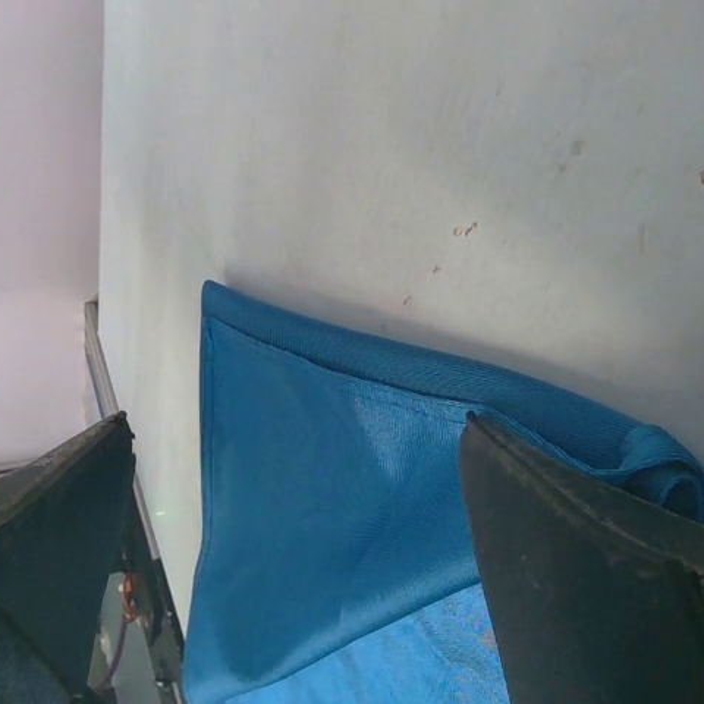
**Question:** Which way is the napkin at (335, 499) from the gripper, left or right?
**Answer:** Right

